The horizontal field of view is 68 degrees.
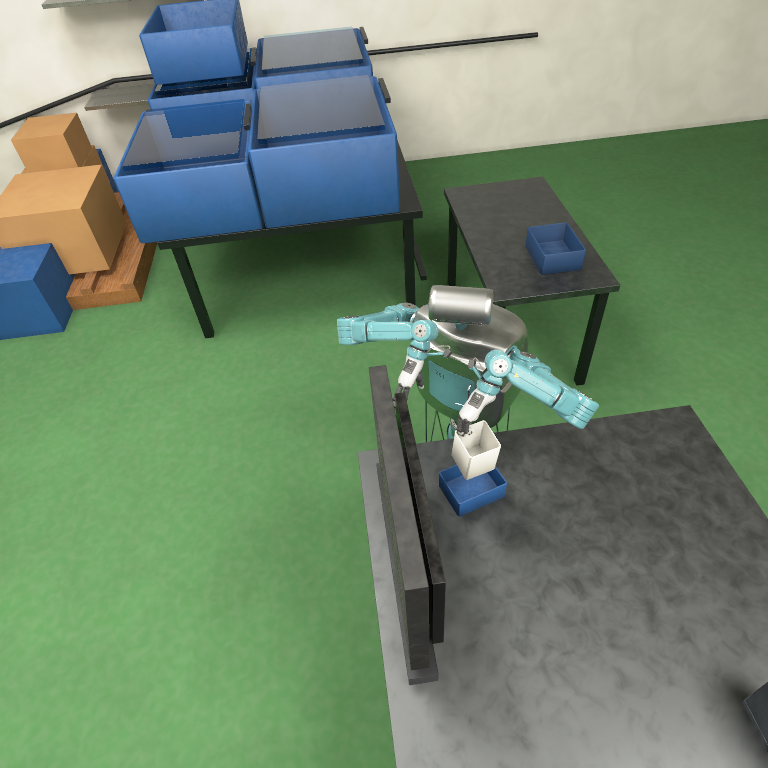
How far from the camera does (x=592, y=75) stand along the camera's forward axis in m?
5.275

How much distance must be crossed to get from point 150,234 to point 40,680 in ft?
7.479

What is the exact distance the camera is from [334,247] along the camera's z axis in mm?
4615

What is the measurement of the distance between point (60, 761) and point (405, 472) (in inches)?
78.09

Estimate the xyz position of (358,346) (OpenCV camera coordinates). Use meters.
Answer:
(-0.168, -0.247, 3.763)

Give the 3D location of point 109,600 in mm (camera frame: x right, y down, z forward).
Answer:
(-1268, 1000, 2643)

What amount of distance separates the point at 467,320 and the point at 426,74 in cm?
414.4

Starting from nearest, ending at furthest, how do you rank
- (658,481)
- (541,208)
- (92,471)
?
1. (658,481)
2. (92,471)
3. (541,208)

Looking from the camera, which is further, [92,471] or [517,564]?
[92,471]

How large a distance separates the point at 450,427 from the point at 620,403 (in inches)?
52.34

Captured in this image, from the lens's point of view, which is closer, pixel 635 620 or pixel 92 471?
pixel 635 620

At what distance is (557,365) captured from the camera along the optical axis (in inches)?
138.90

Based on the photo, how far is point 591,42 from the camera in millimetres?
5073

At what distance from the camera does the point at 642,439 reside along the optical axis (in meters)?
2.035

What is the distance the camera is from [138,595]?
2651mm

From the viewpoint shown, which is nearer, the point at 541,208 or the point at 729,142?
the point at 541,208

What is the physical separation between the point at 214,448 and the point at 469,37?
13.481ft

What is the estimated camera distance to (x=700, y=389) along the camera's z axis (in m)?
3.320

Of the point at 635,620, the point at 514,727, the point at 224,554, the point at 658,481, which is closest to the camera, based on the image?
the point at 514,727

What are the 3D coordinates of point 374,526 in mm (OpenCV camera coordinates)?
(-31, 463, 1858)

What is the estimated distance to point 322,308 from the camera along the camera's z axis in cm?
406.8

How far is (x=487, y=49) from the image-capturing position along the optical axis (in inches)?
197.02

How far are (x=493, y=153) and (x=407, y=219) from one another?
107.06 inches
